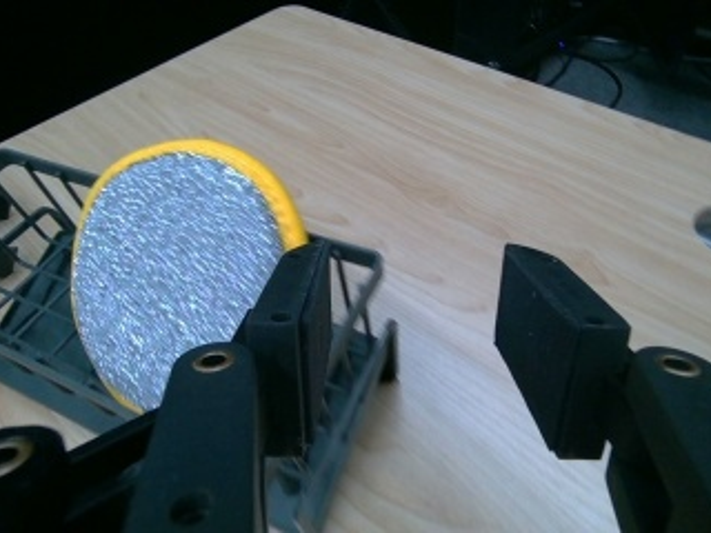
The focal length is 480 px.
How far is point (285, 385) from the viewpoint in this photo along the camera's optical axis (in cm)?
7.4

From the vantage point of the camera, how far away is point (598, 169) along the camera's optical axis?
1.159 feet

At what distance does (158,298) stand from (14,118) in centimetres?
75.4

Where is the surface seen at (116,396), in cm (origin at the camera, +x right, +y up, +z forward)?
(-9.8, -5.3, 20.2)

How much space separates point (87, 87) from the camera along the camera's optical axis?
0.803m

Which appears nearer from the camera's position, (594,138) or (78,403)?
(78,403)

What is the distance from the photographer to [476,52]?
1619 millimetres

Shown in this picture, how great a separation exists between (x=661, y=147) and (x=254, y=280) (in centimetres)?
34.3

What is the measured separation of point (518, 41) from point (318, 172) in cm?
143.2

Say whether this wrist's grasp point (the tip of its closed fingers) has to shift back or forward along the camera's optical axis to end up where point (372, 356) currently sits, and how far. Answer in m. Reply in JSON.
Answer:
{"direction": "forward", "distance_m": 0.119}

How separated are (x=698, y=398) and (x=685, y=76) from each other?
6.394ft

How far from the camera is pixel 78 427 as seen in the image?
267 mm

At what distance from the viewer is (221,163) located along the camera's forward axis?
0.606ft

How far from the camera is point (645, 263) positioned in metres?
0.293

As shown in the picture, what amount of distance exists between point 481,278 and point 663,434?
24.9 centimetres

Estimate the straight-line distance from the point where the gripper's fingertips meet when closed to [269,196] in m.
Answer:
0.089

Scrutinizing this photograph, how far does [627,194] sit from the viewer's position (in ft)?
1.093

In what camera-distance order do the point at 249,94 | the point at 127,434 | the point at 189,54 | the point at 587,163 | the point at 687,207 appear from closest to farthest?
the point at 127,434, the point at 687,207, the point at 587,163, the point at 249,94, the point at 189,54

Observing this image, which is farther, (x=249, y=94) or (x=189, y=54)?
(x=189, y=54)

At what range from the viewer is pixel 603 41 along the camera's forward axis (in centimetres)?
173.3

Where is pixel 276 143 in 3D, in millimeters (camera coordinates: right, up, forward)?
(-68, 107, 421)

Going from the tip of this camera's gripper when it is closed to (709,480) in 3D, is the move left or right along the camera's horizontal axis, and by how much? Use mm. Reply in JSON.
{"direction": "right", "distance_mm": 22}

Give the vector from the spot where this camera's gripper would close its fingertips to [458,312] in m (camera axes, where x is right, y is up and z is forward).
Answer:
(0.048, -0.021, 0.175)

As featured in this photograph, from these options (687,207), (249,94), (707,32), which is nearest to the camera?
(687,207)

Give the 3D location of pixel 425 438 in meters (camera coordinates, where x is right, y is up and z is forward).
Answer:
(0.035, -0.087, 0.241)

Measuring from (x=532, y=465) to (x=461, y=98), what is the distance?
0.323 m
